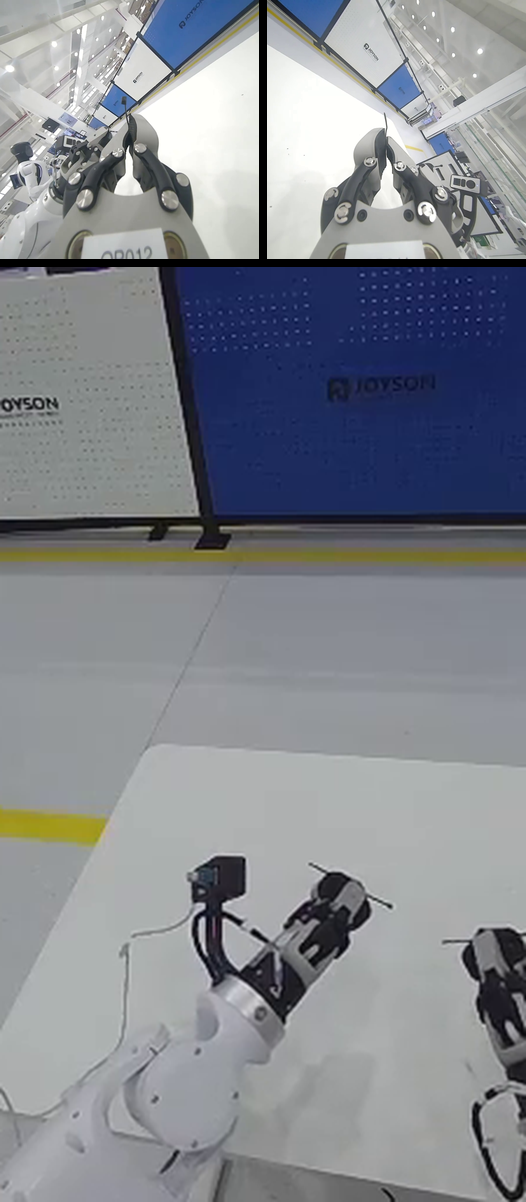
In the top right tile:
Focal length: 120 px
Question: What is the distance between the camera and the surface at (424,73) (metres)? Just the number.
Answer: 5.59

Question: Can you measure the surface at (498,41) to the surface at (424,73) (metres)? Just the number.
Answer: 2.61

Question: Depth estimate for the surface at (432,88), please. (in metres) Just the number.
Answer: 5.35

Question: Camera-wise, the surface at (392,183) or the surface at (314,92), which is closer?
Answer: surface at (314,92)

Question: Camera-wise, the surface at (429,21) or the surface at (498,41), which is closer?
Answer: surface at (498,41)

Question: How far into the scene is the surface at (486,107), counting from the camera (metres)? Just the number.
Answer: 3.41

